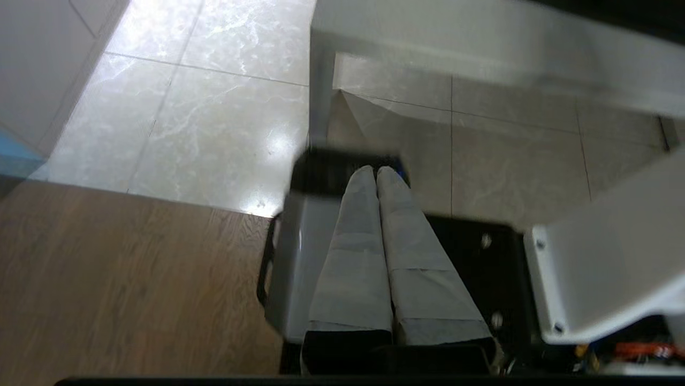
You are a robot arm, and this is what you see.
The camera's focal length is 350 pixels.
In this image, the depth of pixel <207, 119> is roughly 133cm.
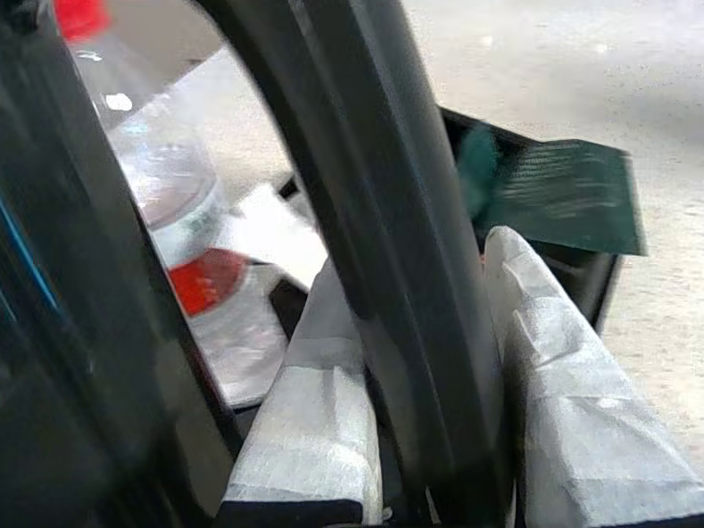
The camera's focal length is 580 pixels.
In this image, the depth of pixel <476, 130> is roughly 30cm.
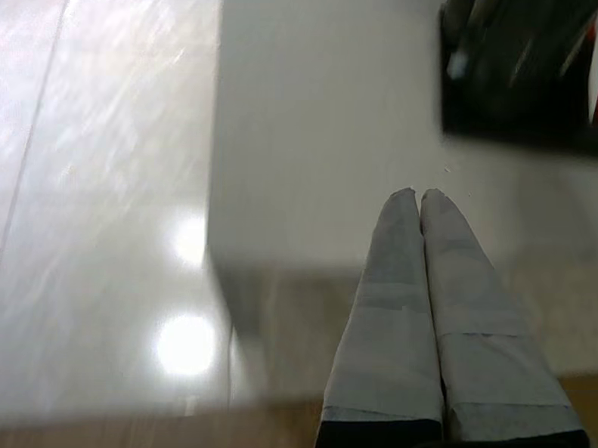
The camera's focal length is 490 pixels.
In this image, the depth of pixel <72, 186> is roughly 147cm.
